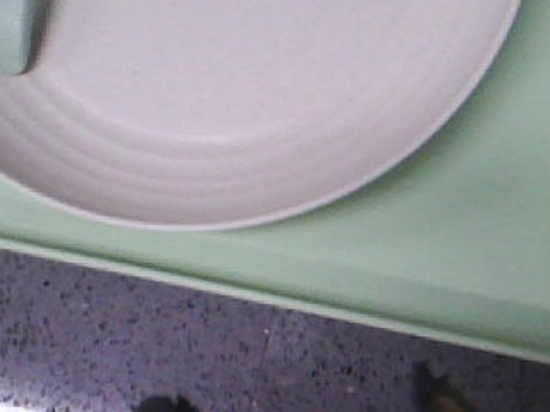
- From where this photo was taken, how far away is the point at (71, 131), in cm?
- ~30.5 centimeters
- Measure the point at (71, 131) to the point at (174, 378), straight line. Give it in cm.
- ~9.5 centimeters
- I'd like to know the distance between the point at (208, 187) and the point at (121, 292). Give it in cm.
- ~4.9 centimeters
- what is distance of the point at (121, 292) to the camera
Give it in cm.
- ~29.6 centimeters
